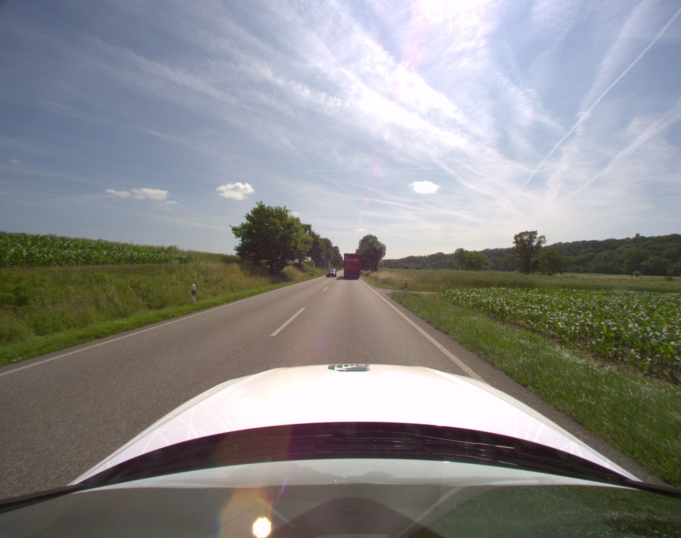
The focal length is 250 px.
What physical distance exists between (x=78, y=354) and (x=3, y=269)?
833cm

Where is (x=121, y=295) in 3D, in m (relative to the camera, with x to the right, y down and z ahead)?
(-8.73, 1.06, 9.94)

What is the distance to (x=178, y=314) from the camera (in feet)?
28.6

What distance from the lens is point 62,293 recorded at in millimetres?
8471

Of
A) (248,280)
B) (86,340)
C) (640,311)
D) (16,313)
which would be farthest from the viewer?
(248,280)

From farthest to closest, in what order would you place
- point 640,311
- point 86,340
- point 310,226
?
point 310,226, point 640,311, point 86,340

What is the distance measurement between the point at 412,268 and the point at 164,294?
3126cm

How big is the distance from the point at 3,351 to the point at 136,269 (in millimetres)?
10471

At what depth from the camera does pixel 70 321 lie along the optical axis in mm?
7077

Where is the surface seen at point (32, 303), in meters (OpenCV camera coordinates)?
(-9.21, 1.04, 7.52)

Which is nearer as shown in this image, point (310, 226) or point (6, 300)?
point (6, 300)

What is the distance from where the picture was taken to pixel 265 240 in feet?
108

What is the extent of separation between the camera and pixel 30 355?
4.72 metres

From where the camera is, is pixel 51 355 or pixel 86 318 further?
pixel 86 318

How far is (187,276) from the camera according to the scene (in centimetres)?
1610

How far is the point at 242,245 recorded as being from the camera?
1365 inches

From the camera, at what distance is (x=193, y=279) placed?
15.4 meters

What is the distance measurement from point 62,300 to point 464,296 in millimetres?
15696

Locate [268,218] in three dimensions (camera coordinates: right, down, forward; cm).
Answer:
(-875, -550, 2896)

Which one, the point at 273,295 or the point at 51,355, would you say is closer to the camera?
the point at 51,355

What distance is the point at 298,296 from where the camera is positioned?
1435 cm

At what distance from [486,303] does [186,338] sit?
383 inches

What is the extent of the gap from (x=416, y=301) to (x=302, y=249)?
2401 cm
